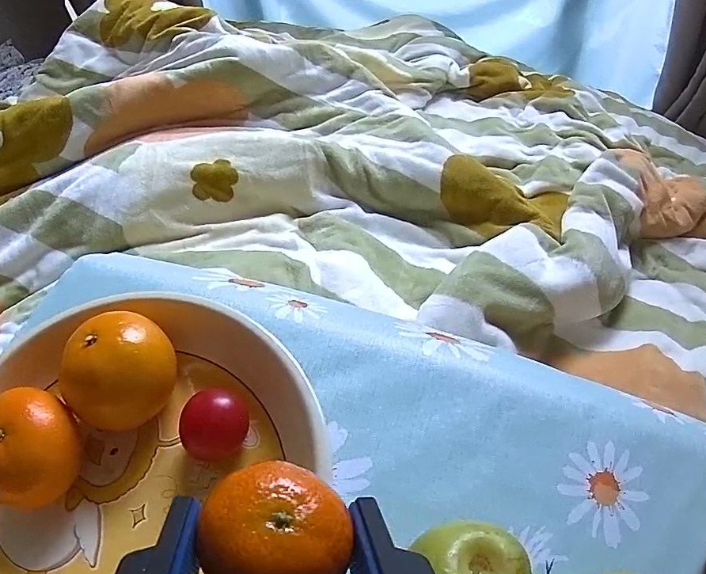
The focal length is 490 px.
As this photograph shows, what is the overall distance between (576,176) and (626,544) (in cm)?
61.8

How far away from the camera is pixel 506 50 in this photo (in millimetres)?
1201

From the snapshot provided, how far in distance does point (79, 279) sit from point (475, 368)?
0.854 feet

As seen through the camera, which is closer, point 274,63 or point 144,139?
point 144,139

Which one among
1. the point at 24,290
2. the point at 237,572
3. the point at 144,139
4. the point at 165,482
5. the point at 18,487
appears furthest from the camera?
the point at 144,139

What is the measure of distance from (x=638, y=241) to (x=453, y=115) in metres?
0.395

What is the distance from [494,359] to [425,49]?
0.879 metres

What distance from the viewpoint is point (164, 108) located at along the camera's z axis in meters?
0.698

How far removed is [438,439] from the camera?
224 millimetres

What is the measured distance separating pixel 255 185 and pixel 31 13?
112.2cm

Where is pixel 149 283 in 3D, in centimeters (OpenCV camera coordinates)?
(-13.1, -0.6, 29.7)

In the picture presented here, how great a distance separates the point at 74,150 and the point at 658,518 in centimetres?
83.8

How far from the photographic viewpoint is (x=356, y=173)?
2.071 feet

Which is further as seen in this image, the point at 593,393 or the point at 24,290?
the point at 24,290

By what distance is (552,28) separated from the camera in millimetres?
1118

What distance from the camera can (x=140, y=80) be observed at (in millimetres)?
690

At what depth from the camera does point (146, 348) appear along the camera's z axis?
0.199 metres

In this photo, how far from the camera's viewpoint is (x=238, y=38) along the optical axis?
2.409 ft

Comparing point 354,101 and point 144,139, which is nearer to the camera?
point 144,139

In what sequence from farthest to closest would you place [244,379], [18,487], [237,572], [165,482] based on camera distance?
[244,379]
[165,482]
[18,487]
[237,572]

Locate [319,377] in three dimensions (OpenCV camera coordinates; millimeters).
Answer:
(-17, 46, 247)

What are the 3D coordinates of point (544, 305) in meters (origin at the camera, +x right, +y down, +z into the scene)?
(0.183, 0.010, 0.439)

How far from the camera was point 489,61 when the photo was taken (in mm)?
964
